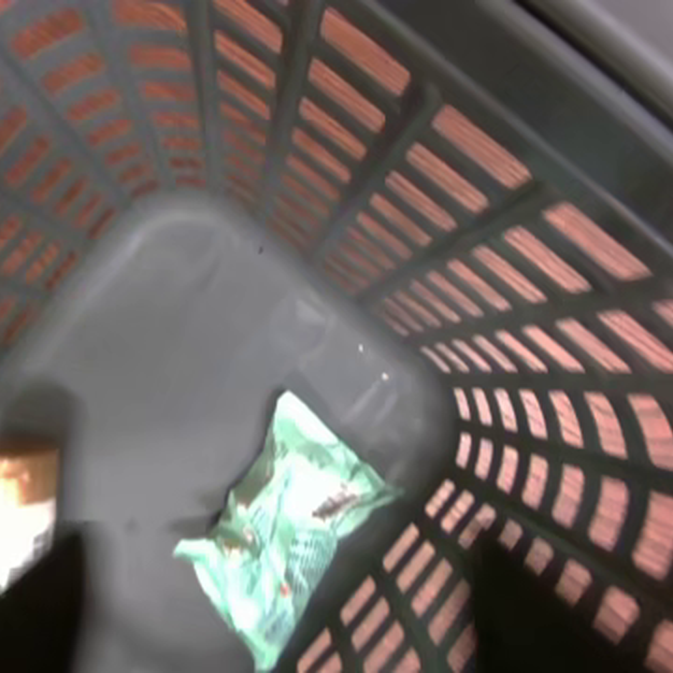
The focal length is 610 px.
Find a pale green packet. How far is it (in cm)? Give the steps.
Location: (309, 492)
Endpoints: (219, 611), (341, 441)
Span in the image = sqrt((341 - 219)^2 + (611 - 441)^2) = 209 px
Actual span: about 11.6 cm
Depth = focal length * actual span / span in the image = 610 * 11.6 / 209 = 33.9 cm
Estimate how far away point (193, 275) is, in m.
0.344
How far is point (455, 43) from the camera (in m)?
0.113
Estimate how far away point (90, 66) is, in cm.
20.1
